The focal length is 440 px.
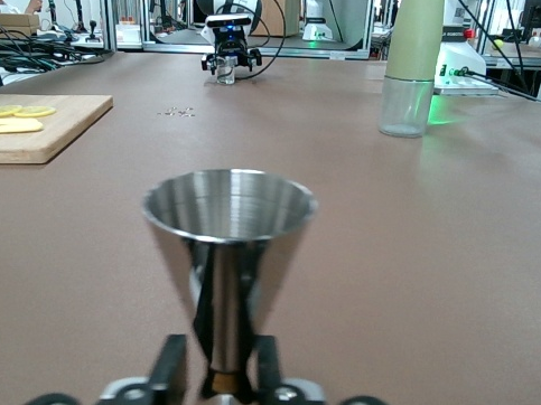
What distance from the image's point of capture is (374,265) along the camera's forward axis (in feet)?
1.024

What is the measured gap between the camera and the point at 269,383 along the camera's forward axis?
0.412ft

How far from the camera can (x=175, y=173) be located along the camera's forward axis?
1.518 ft

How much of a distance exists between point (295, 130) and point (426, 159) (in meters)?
0.198

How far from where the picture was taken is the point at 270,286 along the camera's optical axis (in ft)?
0.389

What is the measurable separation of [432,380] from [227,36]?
102.9 cm

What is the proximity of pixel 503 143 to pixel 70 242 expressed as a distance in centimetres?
59.9

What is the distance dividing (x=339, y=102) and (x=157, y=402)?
837 millimetres

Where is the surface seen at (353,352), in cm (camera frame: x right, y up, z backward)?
(4.3, -7.9, -23.0)

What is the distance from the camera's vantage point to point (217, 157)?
524 millimetres

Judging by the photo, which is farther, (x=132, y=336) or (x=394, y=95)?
(x=394, y=95)

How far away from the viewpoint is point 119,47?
2.201 metres

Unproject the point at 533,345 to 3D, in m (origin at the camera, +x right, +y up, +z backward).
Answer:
(0.143, -0.078, -0.244)

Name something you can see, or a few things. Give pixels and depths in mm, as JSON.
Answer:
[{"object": "jigger", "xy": [229, 258], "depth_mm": 107}]

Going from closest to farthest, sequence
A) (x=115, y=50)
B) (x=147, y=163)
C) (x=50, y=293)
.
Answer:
(x=50, y=293) < (x=147, y=163) < (x=115, y=50)

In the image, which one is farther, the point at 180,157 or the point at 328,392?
the point at 180,157

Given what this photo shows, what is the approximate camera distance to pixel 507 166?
0.547m

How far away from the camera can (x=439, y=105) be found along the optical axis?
3.002 ft
